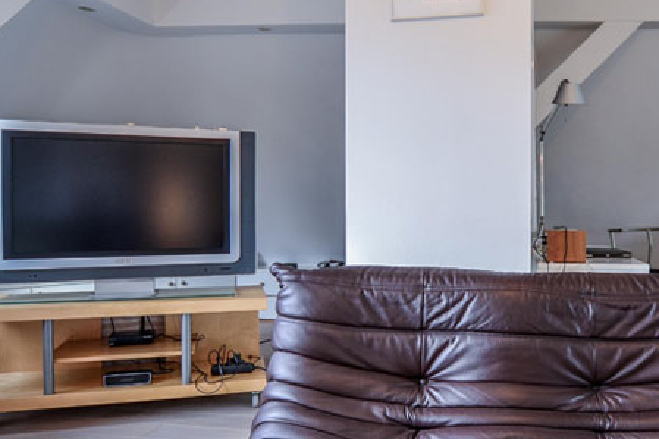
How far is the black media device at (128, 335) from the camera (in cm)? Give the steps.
Edges: (106, 336), (156, 331)
Actual span ~ 25.2 cm
Apparent span = sqrt((156 - 106)**2 + (336 - 331)**2) = 50 px
Focal length ~ 620 px
Distance = focal length * actual span / apparent span = 620 * 25.2 / 50 = 312.5 cm
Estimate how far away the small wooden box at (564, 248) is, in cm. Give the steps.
Edges: (546, 246), (586, 246)
Actual span ~ 17.8 cm
Apparent span = 586 - 546 = 40 px
Distance = focal length * actual span / apparent span = 620 * 17.8 / 40 = 275.9 cm
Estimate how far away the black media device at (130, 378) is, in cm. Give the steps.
Edges: (102, 379), (152, 376)
Actual span ~ 23.5 cm
Apparent span = sqrt((152 - 102)**2 + (379 - 376)**2) = 50 px
Distance = focal length * actual span / apparent span = 620 * 23.5 / 50 = 291.4 cm
